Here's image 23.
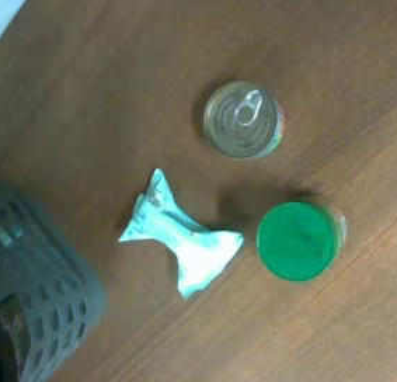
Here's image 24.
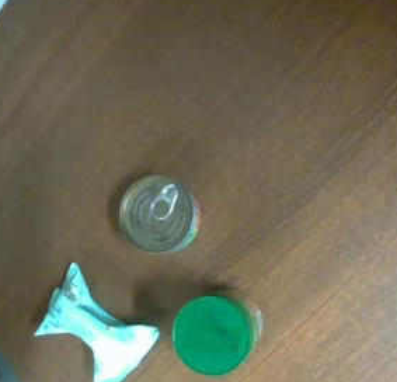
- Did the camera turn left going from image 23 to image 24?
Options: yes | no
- no
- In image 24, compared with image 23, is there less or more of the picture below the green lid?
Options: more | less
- less
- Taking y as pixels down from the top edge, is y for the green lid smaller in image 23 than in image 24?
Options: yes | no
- yes
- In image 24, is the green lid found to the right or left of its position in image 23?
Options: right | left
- left
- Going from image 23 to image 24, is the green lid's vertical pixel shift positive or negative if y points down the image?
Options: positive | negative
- positive
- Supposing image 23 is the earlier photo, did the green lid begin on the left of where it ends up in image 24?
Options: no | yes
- no
